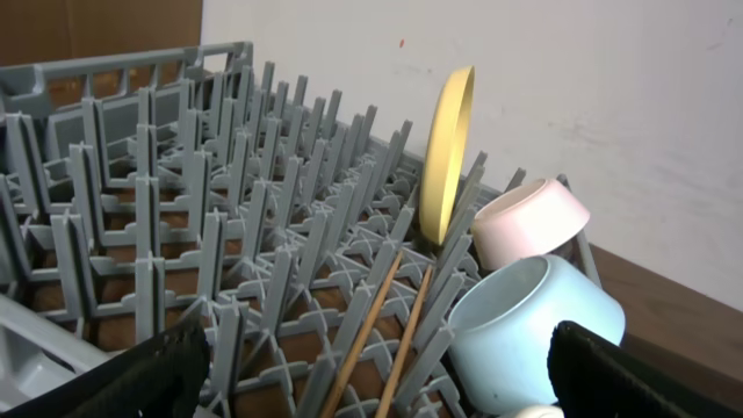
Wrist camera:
<question>Which is the shorter reach from the fingertips, the light blue bowl at 538,294 or the pinkish-white bowl at 529,221?
A: the pinkish-white bowl
B: the light blue bowl</question>
<answer>B</answer>
